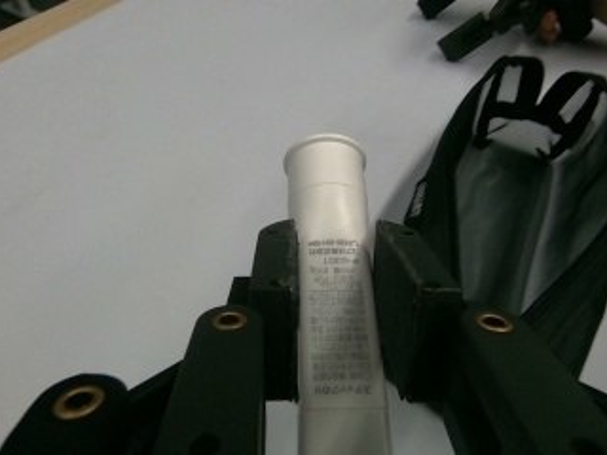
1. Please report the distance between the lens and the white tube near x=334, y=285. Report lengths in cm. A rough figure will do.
10 centimeters
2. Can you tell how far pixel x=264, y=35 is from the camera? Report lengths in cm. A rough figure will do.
38 centimeters
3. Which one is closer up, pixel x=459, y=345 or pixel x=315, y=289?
pixel x=459, y=345
